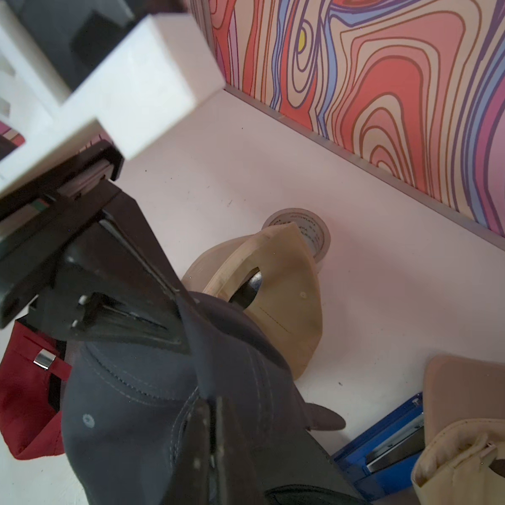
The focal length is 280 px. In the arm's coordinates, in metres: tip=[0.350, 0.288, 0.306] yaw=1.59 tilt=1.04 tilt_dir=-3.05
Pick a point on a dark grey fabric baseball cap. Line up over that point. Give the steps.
Dark grey fabric baseball cap: pixel (135, 388)
Where the gripper would land: (248, 439)
Gap right in the image ≈ -0.052 m
Gap up in the image ≈ 0.016 m
Image right, in the arm's axes = (cos(yaw), sin(yaw)) = (cos(1.59), sin(1.59)) = (-0.019, 1.000)
Image up, in the arm's axes = (-sin(yaw), cos(yaw)) = (-1.000, -0.019)
Move = gap right × image right + gap up × image up = -0.052 × (-0.019, 1.000) + 0.016 × (-1.000, -0.019) = (-0.015, -0.052) m
Goal = tip + move = (0.350, 0.288) + (-0.015, -0.052) = (0.335, 0.236) m
Distance to move = √((-0.015)² + (-0.052)²) = 0.054 m
Already lined up (within 0.02 m)? 0.054 ≥ 0.02, so no
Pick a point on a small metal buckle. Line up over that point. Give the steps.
Small metal buckle: pixel (46, 356)
Where the gripper would land: (248, 439)
Gap right in the image ≈ -0.256 m
Gap up in the image ≈ 0.085 m
Image right, in the arm's axes = (cos(yaw), sin(yaw)) = (cos(1.59), sin(1.59)) = (-0.019, 1.000)
Image up, in the arm's axes = (-sin(yaw), cos(yaw)) = (-1.000, -0.019)
Move = gap right × image right + gap up × image up = -0.256 × (-0.019, 1.000) + 0.085 × (-1.000, -0.019) = (-0.080, -0.258) m
Goal = tip + move = (0.350, 0.288) + (-0.080, -0.258) = (0.270, 0.030) m
Distance to move = √((-0.080)² + (-0.258)²) = 0.270 m
Already lined up (within 0.02 m)? 0.270 ≥ 0.02, so no
